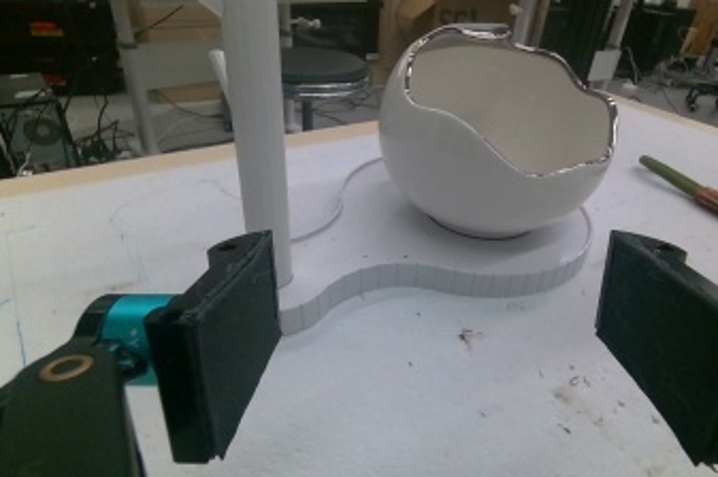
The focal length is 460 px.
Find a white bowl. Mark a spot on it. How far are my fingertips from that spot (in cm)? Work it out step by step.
Where the fingertips would meet: at (438, 286), depth ≈ 11.4 cm
White bowl: at (497, 128), depth ≈ 32.8 cm
Ahead = object depth − fingertip depth = 32.8 − 11.4 = 21.4 cm
Right of the fingertips ≈ 6.0 cm
Down from the fingertips ≈ -9.8 cm
Straight-line distance = √(ahead² + right² + down²) = √(21.4² + 6.0² + (-9.8)²) = 24.3 cm
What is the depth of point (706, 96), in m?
3.201
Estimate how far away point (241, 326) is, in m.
0.084
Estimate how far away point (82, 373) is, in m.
0.062
